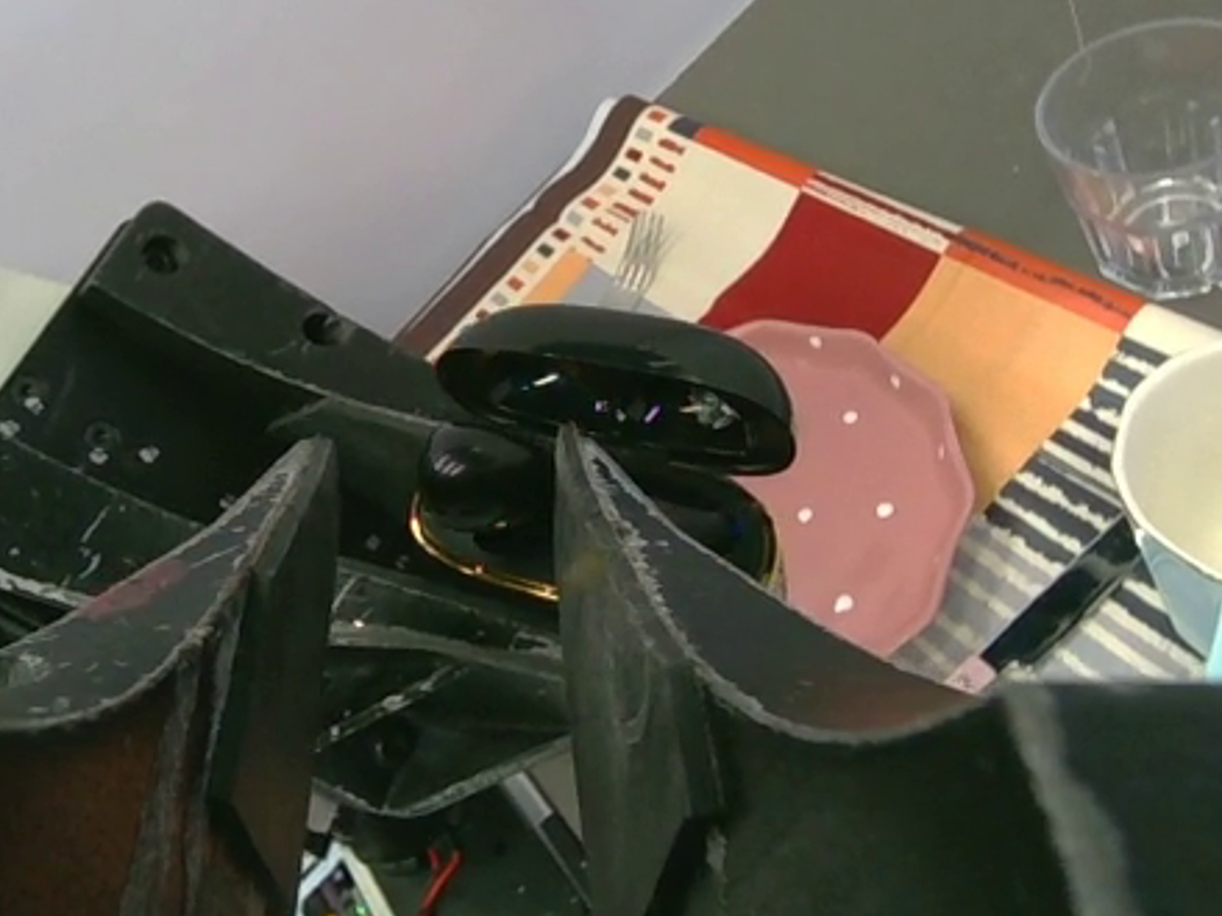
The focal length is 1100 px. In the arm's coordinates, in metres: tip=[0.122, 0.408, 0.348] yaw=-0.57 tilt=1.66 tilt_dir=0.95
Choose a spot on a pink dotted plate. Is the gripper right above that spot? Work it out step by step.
Pink dotted plate: pixel (875, 499)
Going straight down, the gripper lands at: (507, 524)
Error right in the image ≈ 0.022 m
Error up in the image ≈ 0.183 m
Image right, in the arm's axes = (cos(yaw), sin(yaw)) = (cos(-0.57), sin(-0.57)) = (0.842, -0.540)
Image up, in the arm's axes = (-sin(yaw), cos(yaw)) = (0.540, 0.842)
Move = error right × image right + error up × image up = 0.022 × (0.842, -0.540) + 0.183 × (0.540, 0.842) = (0.117, 0.142) m
New position = tip + move = (0.122, 0.408) + (0.117, 0.142) = (0.239, 0.550) m
Length of the move = √(0.117² + 0.142²) = 0.184 m
Lined up (within 0.02 m)? 0.184 ≥ 0.02, so no
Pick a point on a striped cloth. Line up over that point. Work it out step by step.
Striped cloth: pixel (1036, 349)
Going straight down, the gripper lands at: (507, 524)
Error right in the image ≈ 0.106 m
Error up in the image ≈ 0.231 m
Image right, in the arm's axes = (cos(yaw), sin(yaw)) = (cos(-0.57), sin(-0.57)) = (0.842, -0.540)
Image up, in the arm's axes = (-sin(yaw), cos(yaw)) = (0.540, 0.842)
Move = error right × image right + error up × image up = 0.106 × (0.842, -0.540) + 0.231 × (0.540, 0.842) = (0.214, 0.137) m
New position = tip + move = (0.122, 0.408) + (0.214, 0.137) = (0.336, 0.545) m
Length of the move = √(0.214² + 0.137²) = 0.254 m
Lined up to begin with (within 0.02 m)? 0.254 ≥ 0.02, so no
